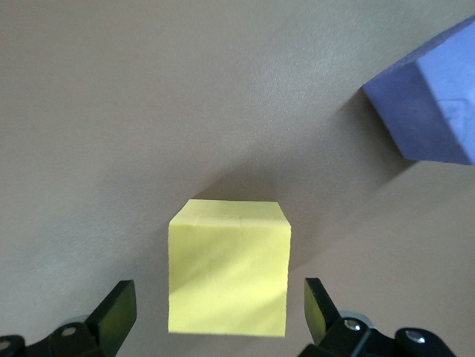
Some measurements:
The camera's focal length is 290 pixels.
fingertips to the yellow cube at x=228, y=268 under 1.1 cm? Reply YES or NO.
NO.
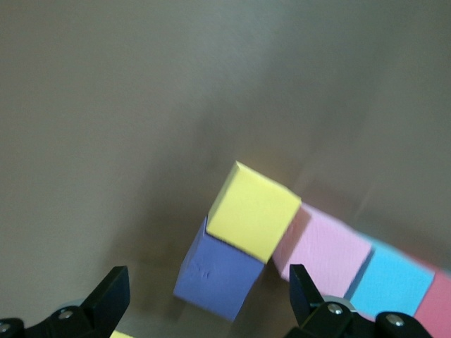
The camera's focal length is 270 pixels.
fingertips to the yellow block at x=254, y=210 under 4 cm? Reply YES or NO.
NO.
